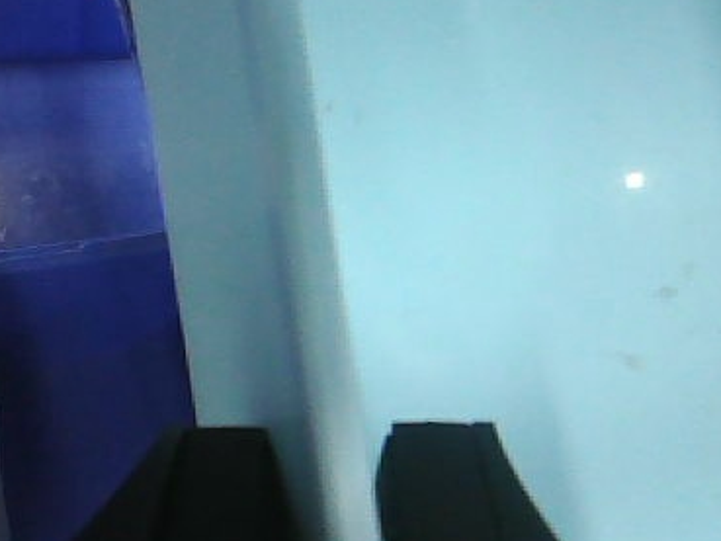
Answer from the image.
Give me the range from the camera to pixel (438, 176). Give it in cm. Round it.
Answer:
Roughly 21 centimetres.
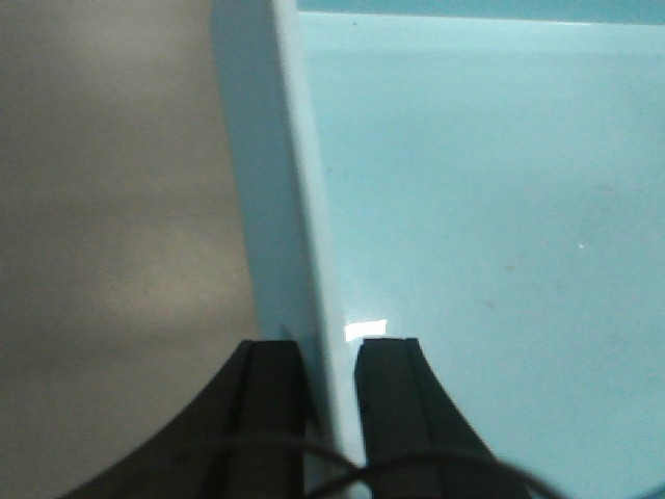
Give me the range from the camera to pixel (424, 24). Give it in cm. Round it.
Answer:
Roughly 22 centimetres.
